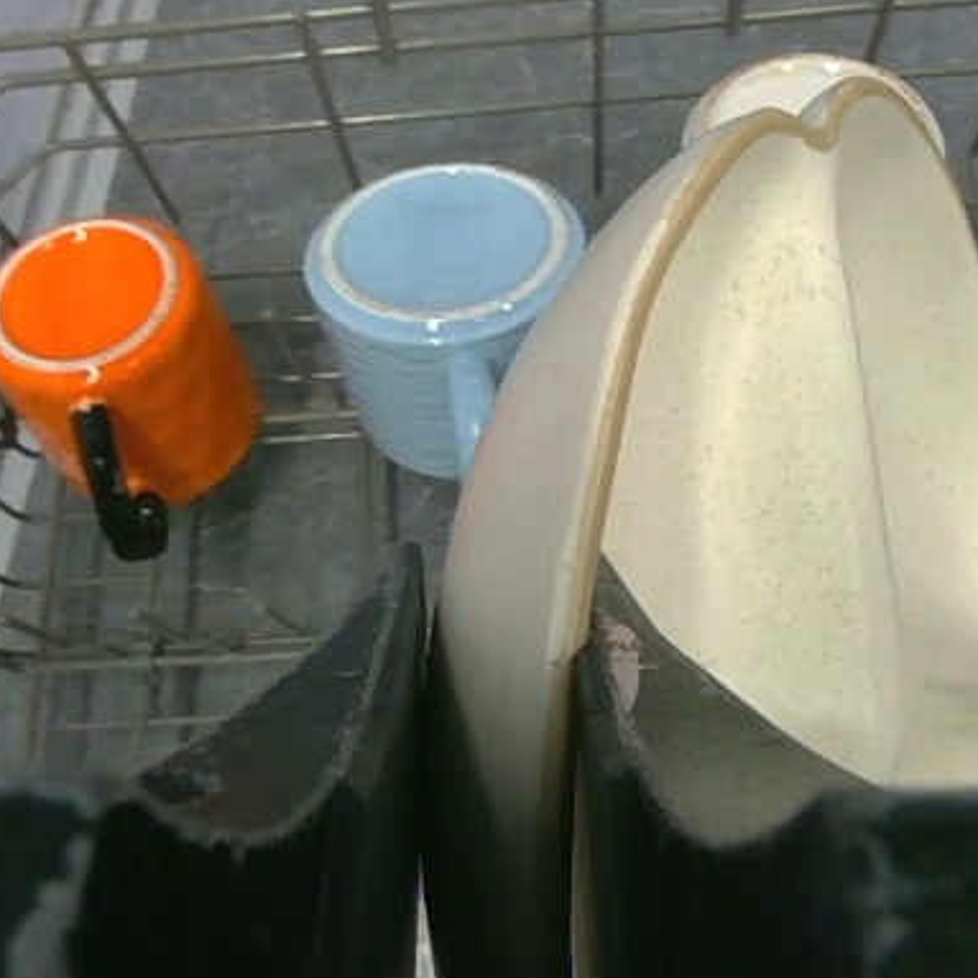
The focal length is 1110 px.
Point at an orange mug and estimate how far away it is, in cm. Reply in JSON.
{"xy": [108, 348], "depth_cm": 38.0}
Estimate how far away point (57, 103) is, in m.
0.587
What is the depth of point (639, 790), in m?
0.067
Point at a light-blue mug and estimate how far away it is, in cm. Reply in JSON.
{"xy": [445, 251], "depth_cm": 40.1}
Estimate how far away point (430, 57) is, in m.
0.585
